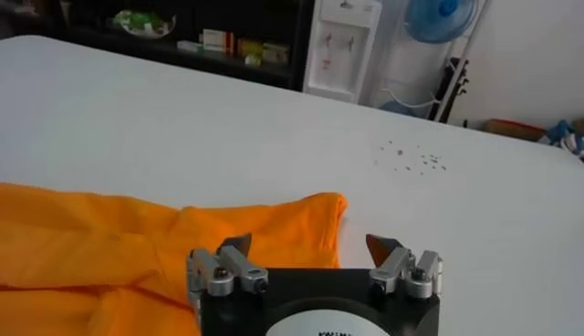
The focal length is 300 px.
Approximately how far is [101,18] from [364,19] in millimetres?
1604

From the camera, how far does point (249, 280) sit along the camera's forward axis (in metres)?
0.148

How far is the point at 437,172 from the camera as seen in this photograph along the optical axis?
45.7 centimetres

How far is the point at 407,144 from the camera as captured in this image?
1.682ft

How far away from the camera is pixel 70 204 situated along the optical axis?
11.98 inches

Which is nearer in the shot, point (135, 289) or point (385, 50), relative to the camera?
point (135, 289)

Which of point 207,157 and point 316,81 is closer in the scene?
point 207,157

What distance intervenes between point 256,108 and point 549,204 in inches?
19.00

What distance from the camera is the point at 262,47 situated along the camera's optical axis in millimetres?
1767

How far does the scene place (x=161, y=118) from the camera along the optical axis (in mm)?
481

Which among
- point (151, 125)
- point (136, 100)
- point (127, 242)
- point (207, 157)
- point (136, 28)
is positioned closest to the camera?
point (127, 242)

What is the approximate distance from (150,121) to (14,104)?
0.208 meters

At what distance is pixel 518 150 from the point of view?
0.549 m

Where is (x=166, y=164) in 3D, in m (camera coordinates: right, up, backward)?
(-0.169, 0.006, -0.391)

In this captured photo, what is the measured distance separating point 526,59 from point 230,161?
6.273 ft

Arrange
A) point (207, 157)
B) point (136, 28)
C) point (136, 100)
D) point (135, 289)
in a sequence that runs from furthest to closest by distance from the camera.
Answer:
point (136, 28)
point (136, 100)
point (207, 157)
point (135, 289)

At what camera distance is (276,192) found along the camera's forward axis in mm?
375

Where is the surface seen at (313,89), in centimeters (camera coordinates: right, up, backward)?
(9.4, 42.3, -157.6)

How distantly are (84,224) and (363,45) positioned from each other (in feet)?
4.609

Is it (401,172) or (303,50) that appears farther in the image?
(303,50)

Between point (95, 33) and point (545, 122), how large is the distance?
8.962 feet

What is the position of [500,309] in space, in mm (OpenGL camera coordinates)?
(196, -134, -283)

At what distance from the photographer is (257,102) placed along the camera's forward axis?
1.861 feet
